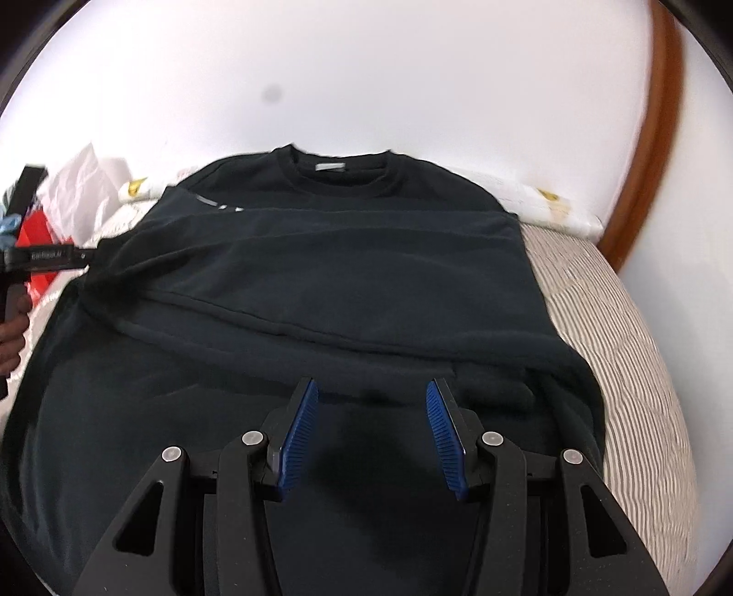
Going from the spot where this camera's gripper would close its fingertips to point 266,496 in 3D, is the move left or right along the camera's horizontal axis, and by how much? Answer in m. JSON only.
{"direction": "left", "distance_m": 0.028}

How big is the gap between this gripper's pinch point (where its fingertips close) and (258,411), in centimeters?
7.0

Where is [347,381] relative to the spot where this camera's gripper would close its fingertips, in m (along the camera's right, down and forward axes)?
(-0.014, 0.006, 0.042)

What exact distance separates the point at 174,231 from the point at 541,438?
407mm

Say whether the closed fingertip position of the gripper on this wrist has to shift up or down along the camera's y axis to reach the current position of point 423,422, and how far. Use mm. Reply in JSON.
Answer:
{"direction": "down", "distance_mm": 27}

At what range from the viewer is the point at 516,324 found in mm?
204

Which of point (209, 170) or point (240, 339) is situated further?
point (209, 170)

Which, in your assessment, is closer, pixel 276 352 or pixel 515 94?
pixel 276 352

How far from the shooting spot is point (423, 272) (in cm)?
24.6

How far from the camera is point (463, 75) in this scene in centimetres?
28.3

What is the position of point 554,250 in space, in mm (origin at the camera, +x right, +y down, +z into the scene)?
(279, -91, 357)

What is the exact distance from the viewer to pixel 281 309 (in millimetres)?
209

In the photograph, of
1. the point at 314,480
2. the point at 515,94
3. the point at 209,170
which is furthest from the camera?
the point at 209,170

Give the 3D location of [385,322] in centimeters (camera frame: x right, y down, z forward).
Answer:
(1.2, 0.8, 20.4)

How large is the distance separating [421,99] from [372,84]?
73 millimetres

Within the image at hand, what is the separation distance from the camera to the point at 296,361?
0.588ft

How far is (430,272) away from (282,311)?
0.129 m

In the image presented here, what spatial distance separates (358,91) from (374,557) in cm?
48.0

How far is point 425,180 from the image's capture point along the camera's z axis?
0.350m

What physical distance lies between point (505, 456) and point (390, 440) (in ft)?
0.291

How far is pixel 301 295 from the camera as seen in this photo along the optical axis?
220 millimetres

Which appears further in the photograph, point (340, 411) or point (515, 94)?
point (515, 94)

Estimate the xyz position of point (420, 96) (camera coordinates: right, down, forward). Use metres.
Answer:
(0.072, -0.302, 0.315)

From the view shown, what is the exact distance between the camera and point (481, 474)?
0.064 metres

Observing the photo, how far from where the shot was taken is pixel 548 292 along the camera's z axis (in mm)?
289

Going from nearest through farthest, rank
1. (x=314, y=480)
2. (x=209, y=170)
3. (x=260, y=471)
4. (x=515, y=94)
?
(x=260, y=471), (x=314, y=480), (x=515, y=94), (x=209, y=170)

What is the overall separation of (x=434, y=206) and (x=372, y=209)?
84 mm
